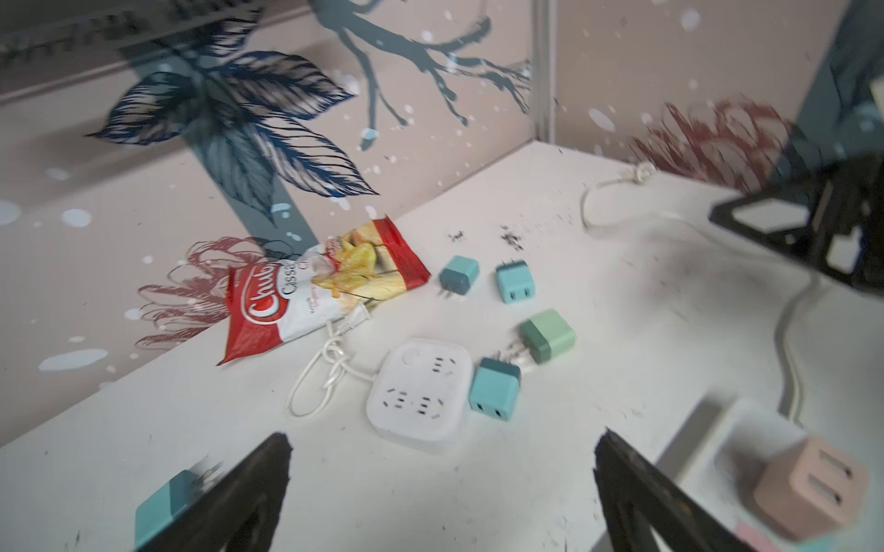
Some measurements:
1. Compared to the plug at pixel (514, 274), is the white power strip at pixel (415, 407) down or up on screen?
down
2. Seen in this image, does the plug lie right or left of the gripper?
right
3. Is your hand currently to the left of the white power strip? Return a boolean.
false
